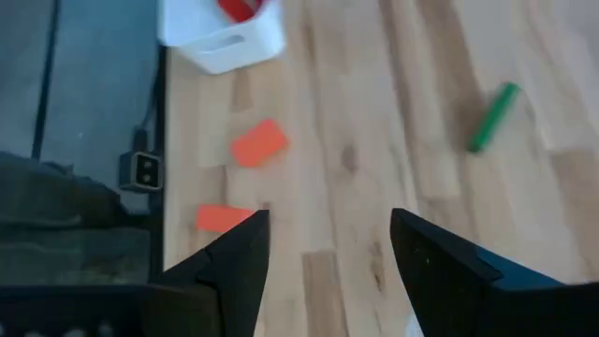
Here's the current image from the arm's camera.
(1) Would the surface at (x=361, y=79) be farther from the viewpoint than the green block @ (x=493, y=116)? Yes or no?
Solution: yes
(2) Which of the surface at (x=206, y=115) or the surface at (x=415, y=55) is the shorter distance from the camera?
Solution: the surface at (x=415, y=55)
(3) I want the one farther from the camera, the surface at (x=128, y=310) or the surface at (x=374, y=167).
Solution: the surface at (x=374, y=167)
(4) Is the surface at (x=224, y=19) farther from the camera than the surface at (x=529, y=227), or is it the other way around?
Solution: the surface at (x=224, y=19)
